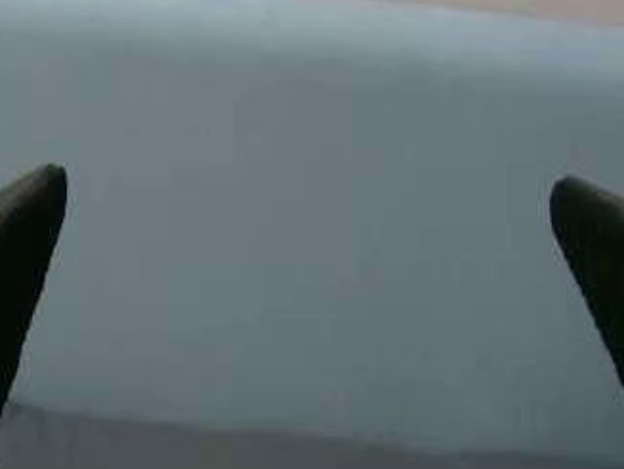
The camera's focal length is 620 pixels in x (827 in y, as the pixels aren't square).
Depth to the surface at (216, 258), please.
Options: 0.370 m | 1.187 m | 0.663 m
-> 0.663 m
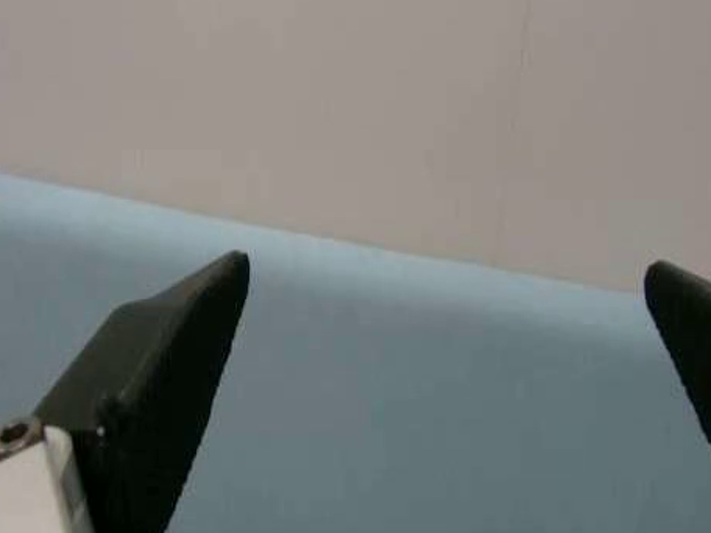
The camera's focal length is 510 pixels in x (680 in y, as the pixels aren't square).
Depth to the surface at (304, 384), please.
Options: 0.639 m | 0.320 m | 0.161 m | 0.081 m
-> 0.639 m
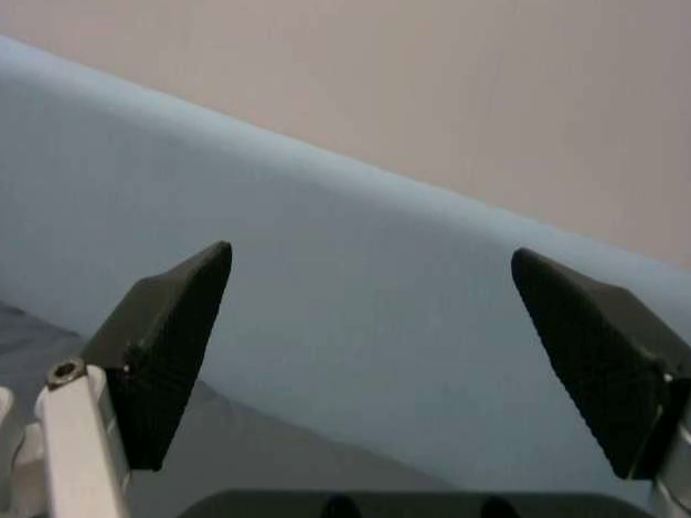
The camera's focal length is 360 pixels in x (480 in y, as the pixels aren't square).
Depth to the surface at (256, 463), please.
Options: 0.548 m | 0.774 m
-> 0.548 m
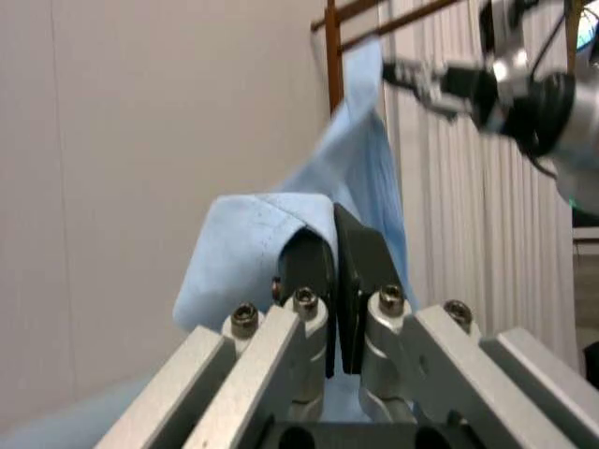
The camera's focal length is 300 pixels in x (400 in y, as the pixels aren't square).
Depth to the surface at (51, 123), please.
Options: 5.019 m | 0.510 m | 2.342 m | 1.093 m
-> 0.510 m
